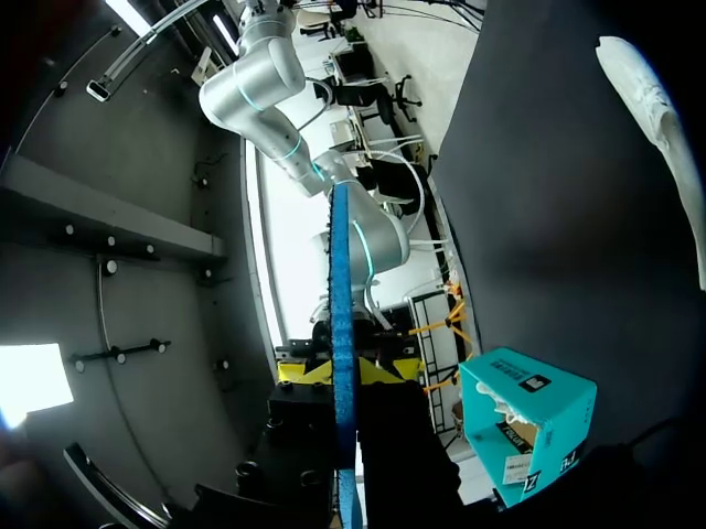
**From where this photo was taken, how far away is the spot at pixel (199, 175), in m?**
approximately 2.93 m

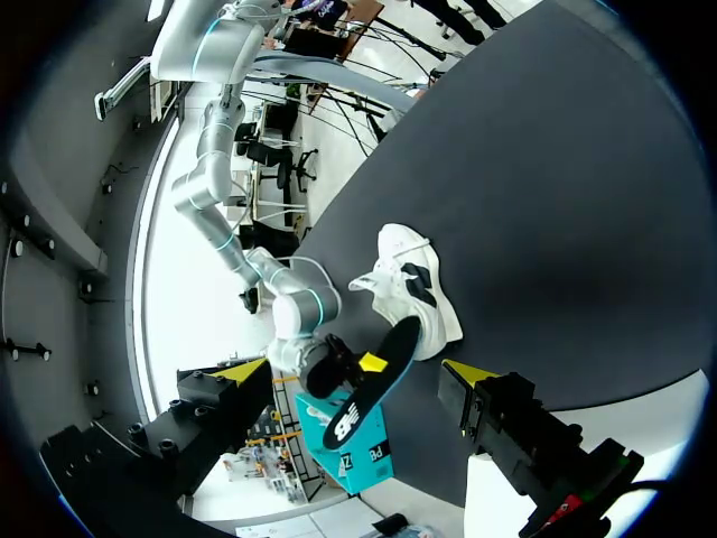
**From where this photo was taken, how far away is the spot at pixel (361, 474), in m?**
approximately 0.50 m

